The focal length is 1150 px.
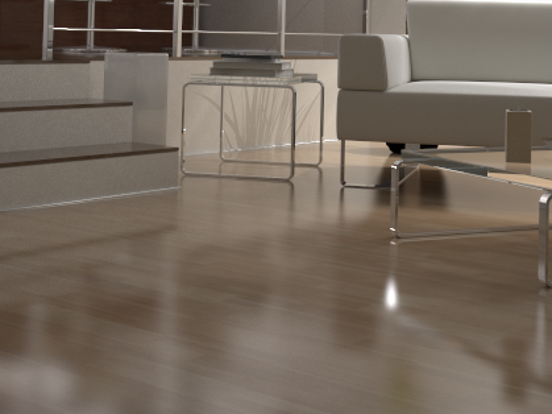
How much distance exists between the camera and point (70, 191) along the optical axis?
153 inches

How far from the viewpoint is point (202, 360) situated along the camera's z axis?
215 centimetres

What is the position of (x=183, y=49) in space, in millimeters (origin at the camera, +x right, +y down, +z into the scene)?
(-517, -871, 6417)

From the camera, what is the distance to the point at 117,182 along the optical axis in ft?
13.3

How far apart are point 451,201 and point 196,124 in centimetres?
164

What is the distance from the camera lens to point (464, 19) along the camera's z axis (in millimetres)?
4749

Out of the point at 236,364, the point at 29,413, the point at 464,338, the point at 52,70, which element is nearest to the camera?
the point at 29,413

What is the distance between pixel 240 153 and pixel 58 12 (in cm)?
154

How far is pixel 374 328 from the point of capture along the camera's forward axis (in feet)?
7.84

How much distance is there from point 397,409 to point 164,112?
304cm

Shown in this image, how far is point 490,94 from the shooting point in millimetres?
4144

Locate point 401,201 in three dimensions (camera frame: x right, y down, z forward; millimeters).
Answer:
(439, -25, 4122)

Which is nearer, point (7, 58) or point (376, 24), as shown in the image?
point (7, 58)

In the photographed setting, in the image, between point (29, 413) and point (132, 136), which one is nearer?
point (29, 413)

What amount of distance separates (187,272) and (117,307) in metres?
0.39

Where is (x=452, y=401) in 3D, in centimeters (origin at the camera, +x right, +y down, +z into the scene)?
(28, 30, 195)

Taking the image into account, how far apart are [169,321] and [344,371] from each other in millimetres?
458

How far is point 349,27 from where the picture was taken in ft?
21.4

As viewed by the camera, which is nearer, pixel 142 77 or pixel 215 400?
pixel 215 400

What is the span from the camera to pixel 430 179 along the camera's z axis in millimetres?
4712

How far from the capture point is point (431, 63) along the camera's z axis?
4769mm

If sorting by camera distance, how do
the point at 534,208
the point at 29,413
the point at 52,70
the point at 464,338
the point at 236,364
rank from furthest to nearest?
1. the point at 52,70
2. the point at 534,208
3. the point at 464,338
4. the point at 236,364
5. the point at 29,413

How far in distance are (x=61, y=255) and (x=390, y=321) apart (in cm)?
98
